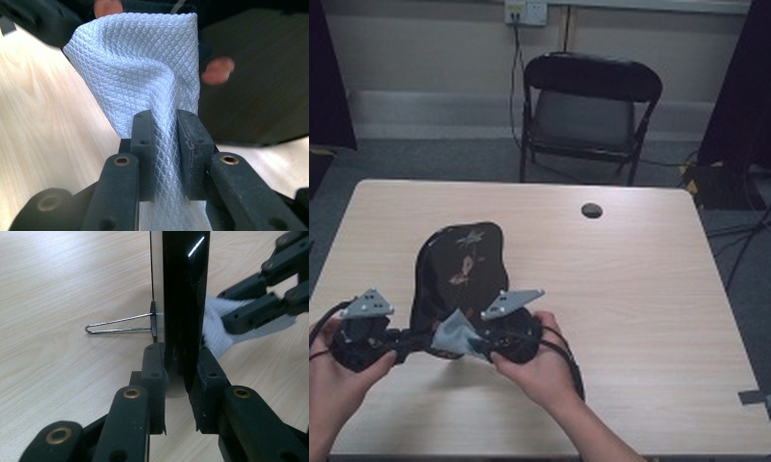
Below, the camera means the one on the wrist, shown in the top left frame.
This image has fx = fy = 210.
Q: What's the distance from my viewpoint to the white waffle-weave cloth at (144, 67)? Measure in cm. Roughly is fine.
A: 10 centimetres.
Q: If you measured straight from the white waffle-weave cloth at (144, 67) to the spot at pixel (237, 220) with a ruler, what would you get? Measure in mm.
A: 71 millimetres.
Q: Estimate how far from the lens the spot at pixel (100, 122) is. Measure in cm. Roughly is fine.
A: 20 centimetres.
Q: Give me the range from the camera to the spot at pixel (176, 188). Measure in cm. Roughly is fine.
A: 9 centimetres.
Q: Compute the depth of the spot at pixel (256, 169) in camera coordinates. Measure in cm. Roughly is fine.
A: 17 centimetres.
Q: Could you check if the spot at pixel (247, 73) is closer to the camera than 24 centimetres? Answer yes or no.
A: Yes.
